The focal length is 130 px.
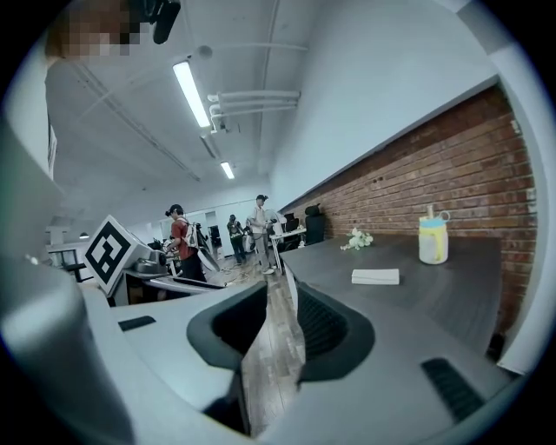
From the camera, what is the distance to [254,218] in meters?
2.76

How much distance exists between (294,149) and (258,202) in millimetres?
1302

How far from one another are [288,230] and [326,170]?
5.006 feet

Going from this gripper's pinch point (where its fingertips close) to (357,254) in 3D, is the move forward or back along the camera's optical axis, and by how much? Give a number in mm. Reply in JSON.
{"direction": "forward", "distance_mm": 557}

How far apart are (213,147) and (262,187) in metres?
2.76

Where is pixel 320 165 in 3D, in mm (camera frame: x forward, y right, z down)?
(1565, 523, -701)

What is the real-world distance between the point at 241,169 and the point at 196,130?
2226 mm

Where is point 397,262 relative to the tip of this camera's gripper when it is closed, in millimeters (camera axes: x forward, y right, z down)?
(316, 498, 124)

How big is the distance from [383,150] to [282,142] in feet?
7.45

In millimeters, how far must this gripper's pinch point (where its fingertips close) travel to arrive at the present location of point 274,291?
1994

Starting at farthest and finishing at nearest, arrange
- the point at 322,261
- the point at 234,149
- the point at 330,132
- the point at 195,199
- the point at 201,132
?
the point at 195,199
the point at 234,149
the point at 201,132
the point at 330,132
the point at 322,261

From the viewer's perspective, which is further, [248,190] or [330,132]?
[248,190]

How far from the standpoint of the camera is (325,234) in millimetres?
2073

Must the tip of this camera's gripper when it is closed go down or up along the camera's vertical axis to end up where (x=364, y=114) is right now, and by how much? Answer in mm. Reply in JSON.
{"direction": "up", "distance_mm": 872}

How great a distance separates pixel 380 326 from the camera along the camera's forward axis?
0.653ft

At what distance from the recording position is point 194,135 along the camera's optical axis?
7.535 ft

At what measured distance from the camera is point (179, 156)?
111.85 inches

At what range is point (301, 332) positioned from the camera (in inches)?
38.14

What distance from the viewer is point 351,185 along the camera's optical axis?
1.29 meters

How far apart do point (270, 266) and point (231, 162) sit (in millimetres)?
3120

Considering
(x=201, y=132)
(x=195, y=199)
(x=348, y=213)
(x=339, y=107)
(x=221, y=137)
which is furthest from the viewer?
(x=195, y=199)

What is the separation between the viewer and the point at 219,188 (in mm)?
4790

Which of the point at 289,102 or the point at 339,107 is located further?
the point at 289,102

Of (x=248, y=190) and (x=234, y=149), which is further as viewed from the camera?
(x=248, y=190)

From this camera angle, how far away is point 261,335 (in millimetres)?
1026

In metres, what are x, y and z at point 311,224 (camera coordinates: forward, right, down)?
(2.045, 0.511, 0.068)

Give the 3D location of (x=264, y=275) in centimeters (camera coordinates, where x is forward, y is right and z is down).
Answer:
(254.0, -29.7, 111.0)
